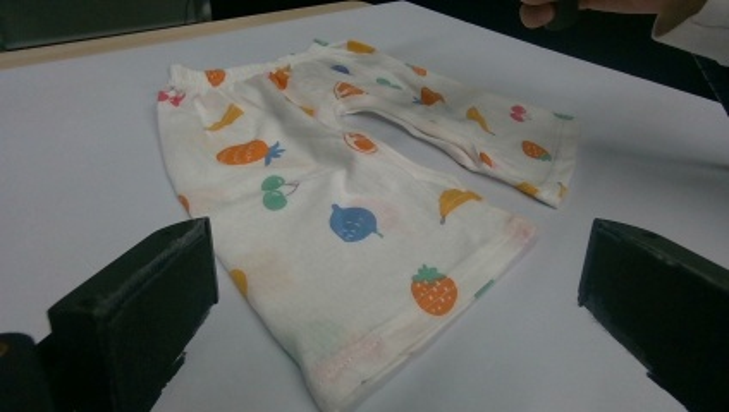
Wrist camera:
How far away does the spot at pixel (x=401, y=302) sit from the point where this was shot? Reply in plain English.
Relative to the camera, the spot at pixel (x=401, y=302) sits at a depth of 6.9 inches.
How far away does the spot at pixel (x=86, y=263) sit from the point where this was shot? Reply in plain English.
Relative to the camera, the spot at pixel (x=86, y=263) sits at a depth of 6.8 inches.
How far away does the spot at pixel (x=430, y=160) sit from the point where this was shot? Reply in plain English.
Relative to the camera, the spot at pixel (x=430, y=160) sits at a depth of 10.8 inches.
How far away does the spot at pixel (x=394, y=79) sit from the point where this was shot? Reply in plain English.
Relative to the camera, the spot at pixel (x=394, y=79) sits at a depth of 14.9 inches.
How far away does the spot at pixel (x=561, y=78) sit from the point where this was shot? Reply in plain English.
Relative to the camera, the spot at pixel (x=561, y=78) sits at a depth of 17.5 inches.
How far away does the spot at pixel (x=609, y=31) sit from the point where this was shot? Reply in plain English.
Relative to the camera, the spot at pixel (x=609, y=31) sits at a depth of 20.4 inches.
